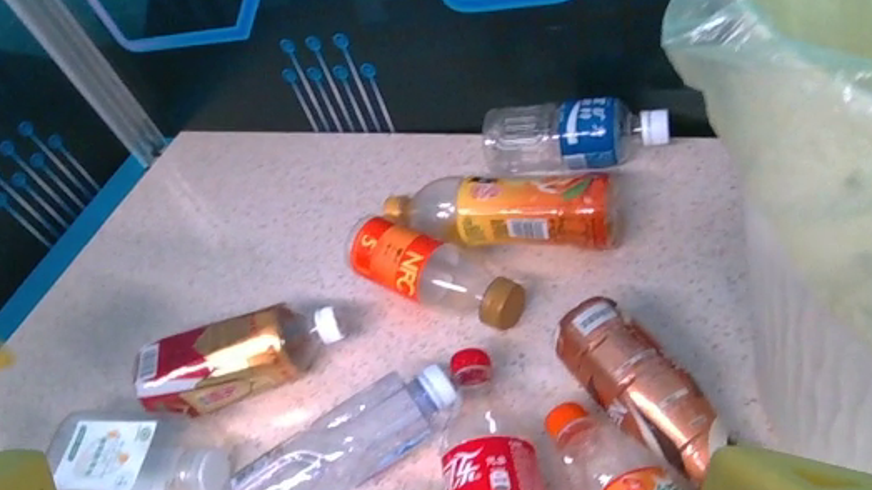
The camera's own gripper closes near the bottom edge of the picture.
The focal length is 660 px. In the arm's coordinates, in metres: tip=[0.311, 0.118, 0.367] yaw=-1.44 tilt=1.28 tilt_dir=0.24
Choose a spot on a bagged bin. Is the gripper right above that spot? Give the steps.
Bagged bin: at (814, 165)
Going straight down, the gripper lands: below the picture
Error right in the picture ≈ 0.114 m
Error up in the picture ≈ 0.113 m
Picture right, in the arm's axes = (cos(yaw), sin(yaw)) = (cos(-1.44), sin(-1.44)) = (0.130, -0.991)
Picture up, in the arm's axes = (-sin(yaw), cos(yaw)) = (0.991, 0.130)
Move = error right · picture right + error up · picture up = 0.114 · (0.130, -0.991) + 0.113 · (0.991, 0.130) = (0.127, -0.098) m
New position = tip + move = (0.311, 0.118) + (0.127, -0.098) = (0.438, 0.020) m
Length of the move = √(0.127² + (-0.098)²) = 0.160 m
Lined up (within 0.02 m)? 0.160 ≥ 0.02, so no
